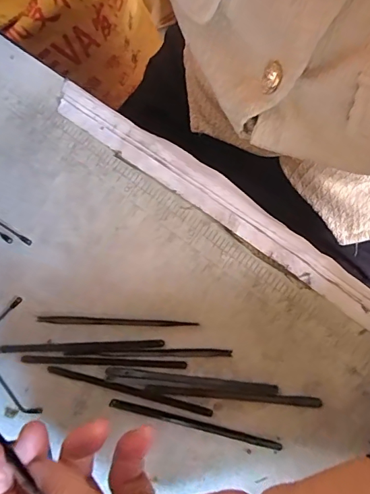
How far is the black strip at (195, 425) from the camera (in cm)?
24.4
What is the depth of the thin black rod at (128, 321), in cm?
26.0
